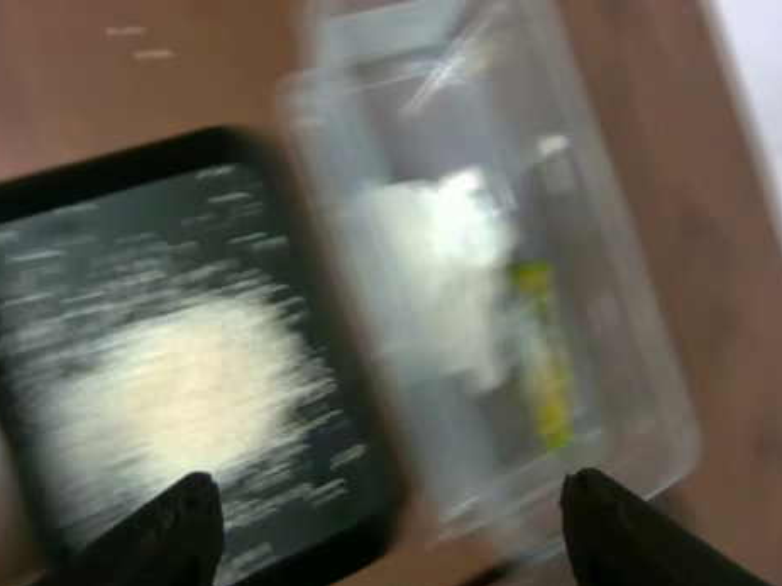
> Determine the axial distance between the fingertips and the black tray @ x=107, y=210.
~24.9 cm
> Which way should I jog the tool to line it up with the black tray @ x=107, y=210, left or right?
left
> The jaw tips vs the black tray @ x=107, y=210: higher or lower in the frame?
lower
